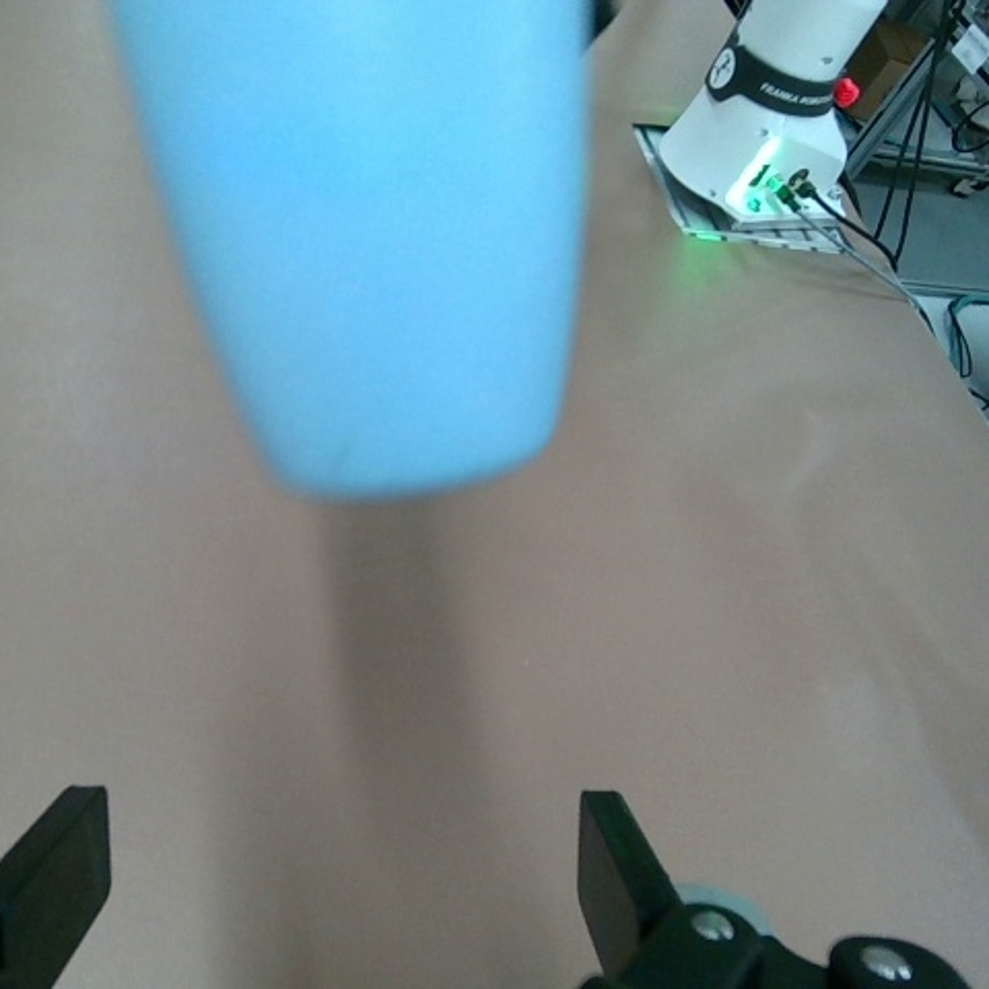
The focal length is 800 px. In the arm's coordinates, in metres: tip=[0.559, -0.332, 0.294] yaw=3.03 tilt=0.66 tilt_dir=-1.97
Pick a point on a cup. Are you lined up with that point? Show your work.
Cup: at (371, 227)
Spot straight below the gripper: (262, 914)
Offset right in the image ≈ -0.009 m (as if seen from straight overhead; perspective puts the point's pixel right of the landing spot)
Offset up in the image ≈ 0.080 m
Image right, in the arm's axes = (cos(yaw), sin(yaw)) = (cos(3.03), sin(3.03)) = (-0.994, 0.111)
Image up, in the arm's axes = (-sin(yaw), cos(yaw)) = (-0.111, -0.994)
Move = offset right * image right + offset up * image up = -0.009 * (-0.994, 0.111) + 0.080 * (-0.111, -0.994) = (0.000, -0.081) m
Goal = tip + move = (0.559, -0.332) + (0.000, -0.081) = (0.559, -0.413) m
Length of the move = sqrt(0.000^2 + (-0.081)^2) = 0.081 m
Lined up (within 0.02 m)? 0.081 >= 0.02, so no
